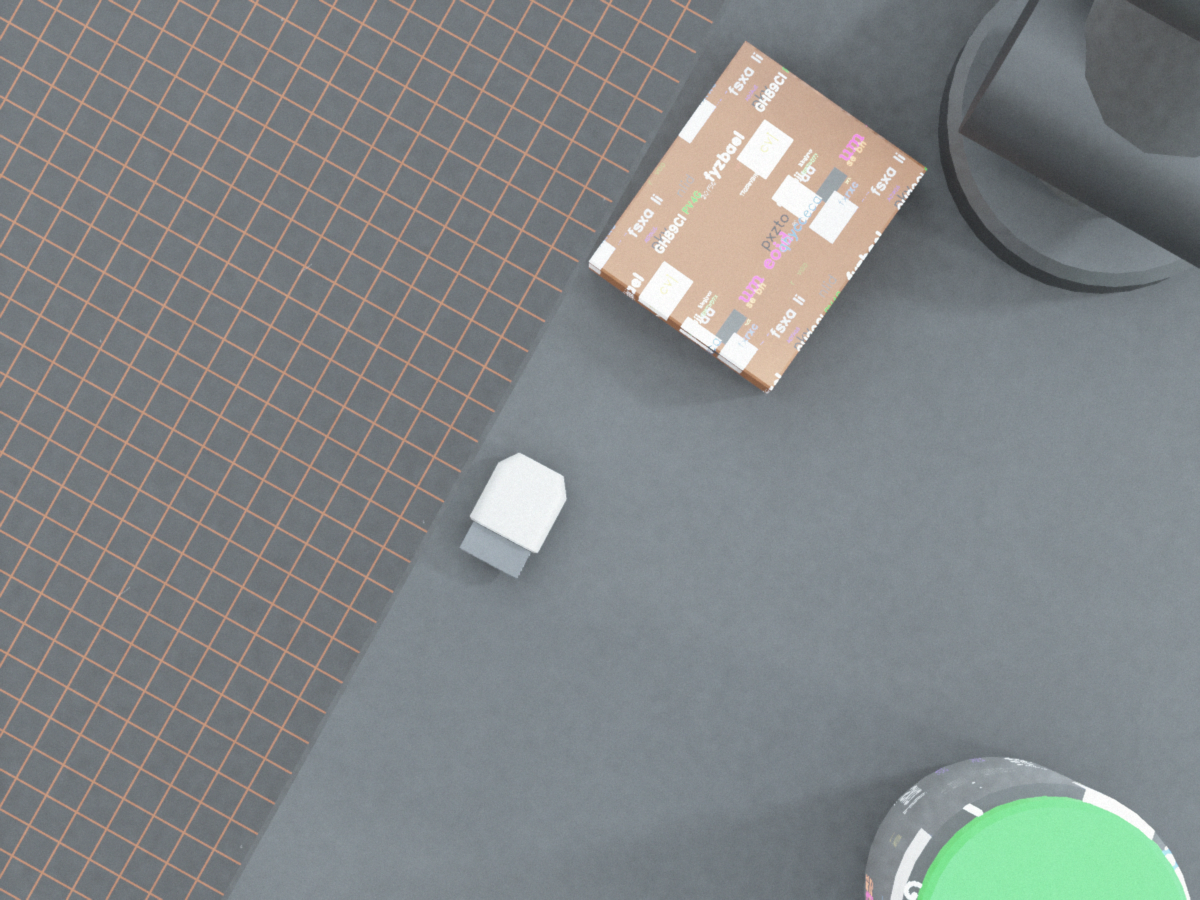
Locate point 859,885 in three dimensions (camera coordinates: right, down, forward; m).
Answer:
(0.085, 0.143, 1.021)

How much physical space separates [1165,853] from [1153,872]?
2.0 centimetres

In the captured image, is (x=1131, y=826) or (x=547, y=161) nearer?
(x=1131, y=826)

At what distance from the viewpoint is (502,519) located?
101.3cm

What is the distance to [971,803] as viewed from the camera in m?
0.90

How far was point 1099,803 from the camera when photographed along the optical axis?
2.951 ft

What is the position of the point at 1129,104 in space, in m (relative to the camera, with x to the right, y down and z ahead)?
(0.148, -0.097, 0.870)

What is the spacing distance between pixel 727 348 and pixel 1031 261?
101 millimetres

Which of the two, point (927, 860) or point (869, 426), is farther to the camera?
point (869, 426)

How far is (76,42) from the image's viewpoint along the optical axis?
5.918 feet

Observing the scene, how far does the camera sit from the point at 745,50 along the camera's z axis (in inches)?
39.54

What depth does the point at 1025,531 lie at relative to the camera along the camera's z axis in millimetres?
1025

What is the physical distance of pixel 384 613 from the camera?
1.02 m

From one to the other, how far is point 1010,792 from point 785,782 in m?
0.14

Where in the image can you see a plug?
(514,513)

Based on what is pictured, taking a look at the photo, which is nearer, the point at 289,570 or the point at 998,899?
the point at 998,899

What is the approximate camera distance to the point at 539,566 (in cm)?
102.5

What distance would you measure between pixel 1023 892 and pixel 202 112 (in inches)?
40.82
